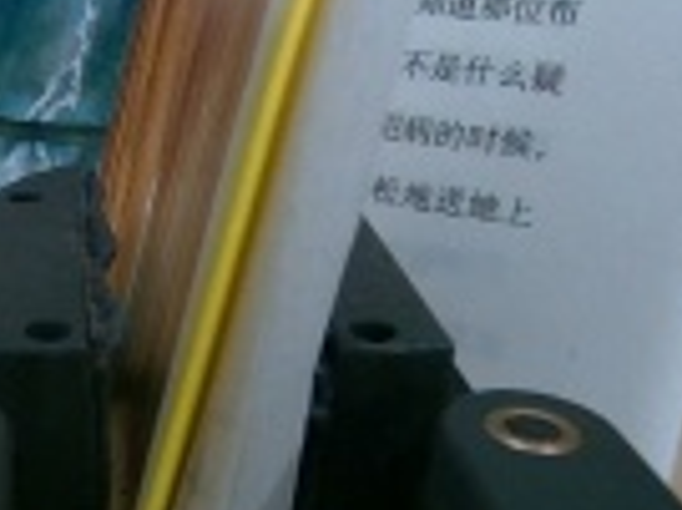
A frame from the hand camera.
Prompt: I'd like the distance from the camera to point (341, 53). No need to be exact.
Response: 8 centimetres

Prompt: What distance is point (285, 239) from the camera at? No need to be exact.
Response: 8 centimetres

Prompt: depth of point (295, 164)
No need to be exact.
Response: 8 centimetres

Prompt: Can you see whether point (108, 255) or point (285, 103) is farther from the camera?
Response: Point (108, 255)

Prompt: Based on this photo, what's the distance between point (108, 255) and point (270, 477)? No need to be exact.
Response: 4 centimetres

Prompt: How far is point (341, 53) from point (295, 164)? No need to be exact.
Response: 1 centimetre

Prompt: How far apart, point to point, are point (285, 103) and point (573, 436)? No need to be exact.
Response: 3 centimetres

